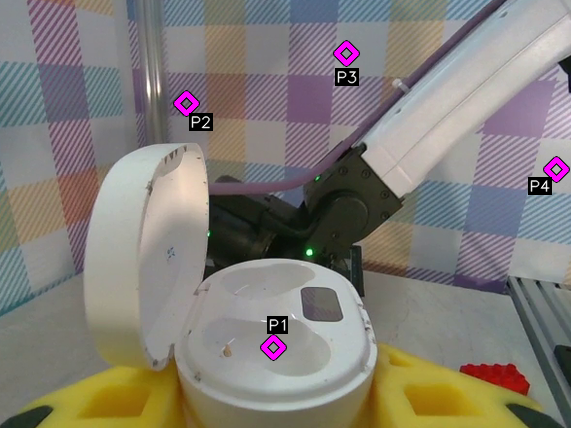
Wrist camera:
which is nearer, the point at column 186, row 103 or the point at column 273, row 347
the point at column 273, row 347

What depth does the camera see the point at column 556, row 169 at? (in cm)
63.9 cm

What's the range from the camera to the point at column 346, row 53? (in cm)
69.1 cm

